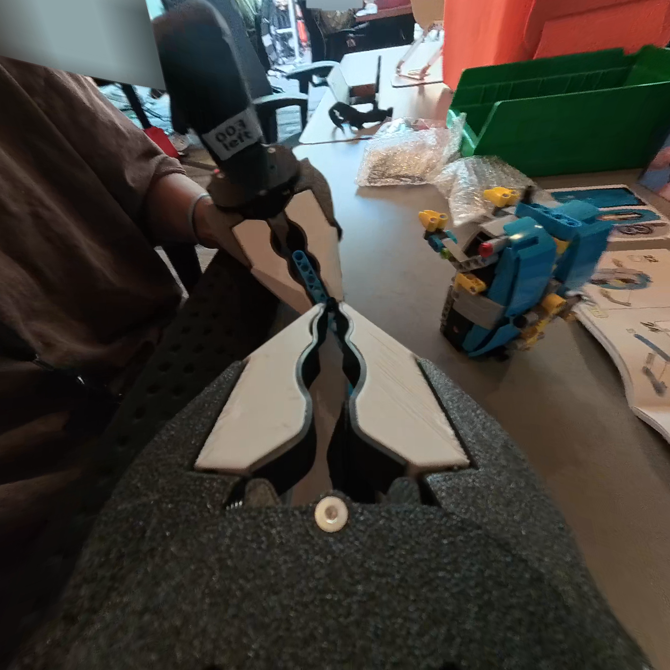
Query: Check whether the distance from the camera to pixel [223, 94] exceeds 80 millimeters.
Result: yes
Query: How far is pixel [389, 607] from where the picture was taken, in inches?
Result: approx. 1.6 inches
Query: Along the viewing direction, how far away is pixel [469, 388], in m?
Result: approx. 0.228 meters
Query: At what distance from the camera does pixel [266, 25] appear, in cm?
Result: approx. 327.7 centimeters
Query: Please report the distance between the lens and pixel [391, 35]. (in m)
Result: approx. 2.092 meters
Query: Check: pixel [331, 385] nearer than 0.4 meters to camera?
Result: yes
